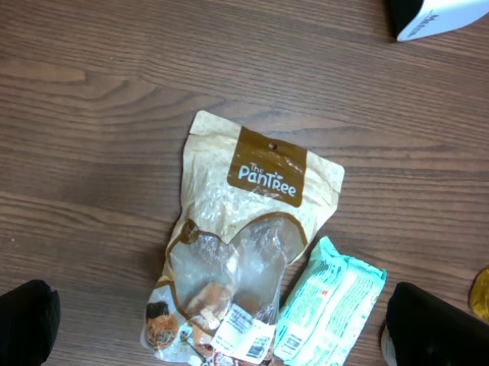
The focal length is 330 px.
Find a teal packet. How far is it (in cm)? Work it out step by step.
Pixel: (326, 310)
Edges: (291, 292), (361, 329)
Span in the image = √((361 - 291)² + (329 - 292)²) = 79 px
Actual span ≈ 7.3 cm
Distance = focal length × actual span / span in the image = 330 × 7.3 / 79 = 30.5 cm
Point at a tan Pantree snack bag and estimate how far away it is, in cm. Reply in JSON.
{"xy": [260, 188], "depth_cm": 28.5}
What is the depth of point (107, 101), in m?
0.307
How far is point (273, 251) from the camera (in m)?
0.286
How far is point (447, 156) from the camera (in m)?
0.337
